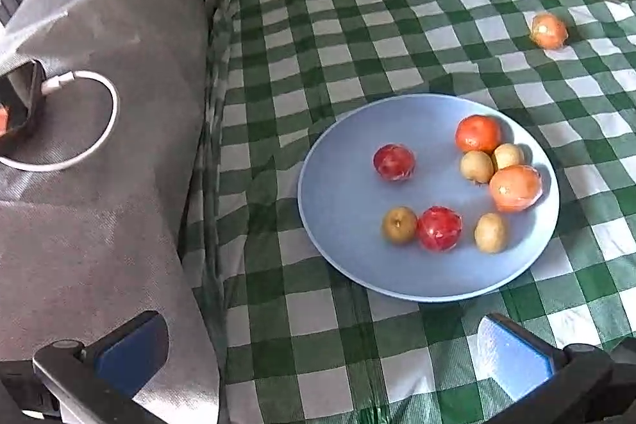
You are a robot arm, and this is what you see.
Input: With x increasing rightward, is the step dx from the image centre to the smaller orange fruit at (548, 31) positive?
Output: yes
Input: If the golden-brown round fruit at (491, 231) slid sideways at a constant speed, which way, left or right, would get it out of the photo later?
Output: left
